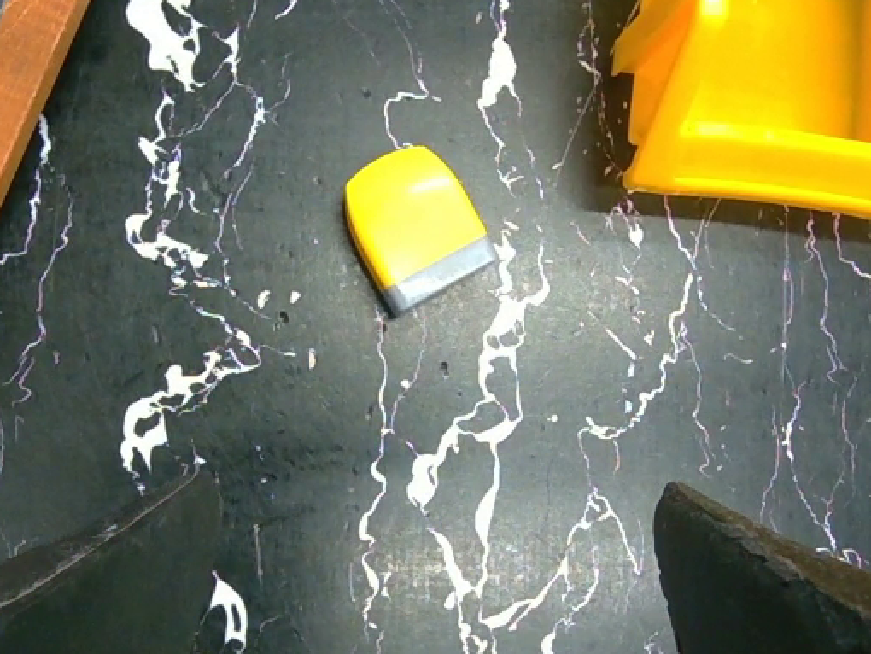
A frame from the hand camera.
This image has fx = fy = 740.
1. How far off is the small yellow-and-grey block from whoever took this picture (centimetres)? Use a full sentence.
The distance from the camera to the small yellow-and-grey block is 26.4 cm.
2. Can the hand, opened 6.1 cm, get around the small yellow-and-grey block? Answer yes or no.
Yes.
